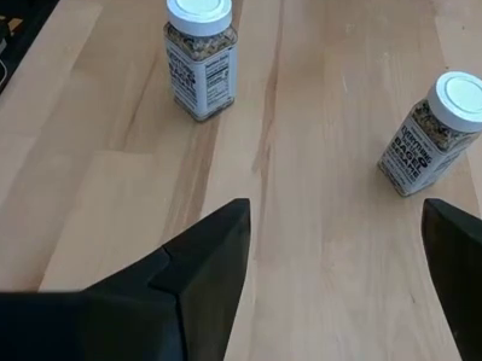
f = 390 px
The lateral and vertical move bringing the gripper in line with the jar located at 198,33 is 8 centimetres to the left and 3 centimetres up.
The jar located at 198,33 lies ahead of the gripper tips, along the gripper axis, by 18 centimetres.
